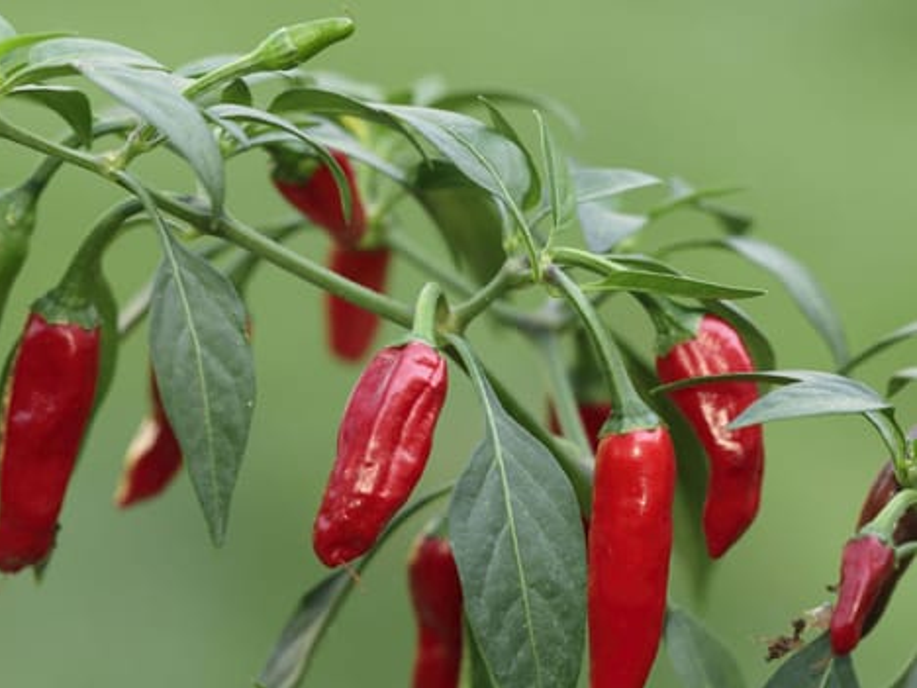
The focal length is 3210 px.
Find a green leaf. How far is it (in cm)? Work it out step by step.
Location: (204, 373)
Endpoints: (173, 240), (220, 541)
Size in the image = sqrt((220 - 173)**2 + (541 - 240)**2) = 305 px
Actual size ~ 4.9 cm
Distance from the camera = focal length * actual size / size in the image = 3210 * 4.9 / 305 = 51.6 cm
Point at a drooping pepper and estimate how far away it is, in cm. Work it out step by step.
Location: (714, 430)
Endpoints: (702, 316), (731, 545)
Size in the image = sqrt((731 - 702)**2 + (545 - 316)**2) = 231 px
Actual size ~ 4.0 cm
Distance from the camera = focal length * actual size / size in the image = 3210 * 4.0 / 231 = 55.6 cm
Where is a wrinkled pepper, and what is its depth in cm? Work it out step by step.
Location: (42, 428)
Endpoints: (14, 571), (69, 300)
Size in the image = sqrt((69 - 14)**2 + (571 - 300)**2) = 277 px
Actual size ~ 4.9 cm
Distance from the camera = focal length * actual size / size in the image = 3210 * 4.9 / 277 = 56.8 cm
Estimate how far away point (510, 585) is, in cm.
50.4
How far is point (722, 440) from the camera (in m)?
0.555
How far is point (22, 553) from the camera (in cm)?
58.1
